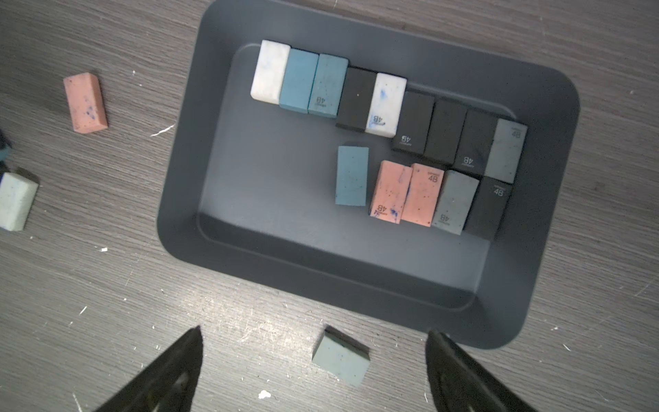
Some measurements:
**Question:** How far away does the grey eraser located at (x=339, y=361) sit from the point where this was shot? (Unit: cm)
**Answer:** 19.6

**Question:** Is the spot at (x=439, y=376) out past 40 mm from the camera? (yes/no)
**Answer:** Yes.

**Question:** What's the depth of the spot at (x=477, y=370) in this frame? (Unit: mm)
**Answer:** 69

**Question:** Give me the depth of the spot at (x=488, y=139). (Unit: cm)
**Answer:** 18.3

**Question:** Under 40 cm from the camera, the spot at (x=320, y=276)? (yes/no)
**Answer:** Yes.

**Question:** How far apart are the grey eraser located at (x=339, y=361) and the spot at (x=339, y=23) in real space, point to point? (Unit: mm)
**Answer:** 244

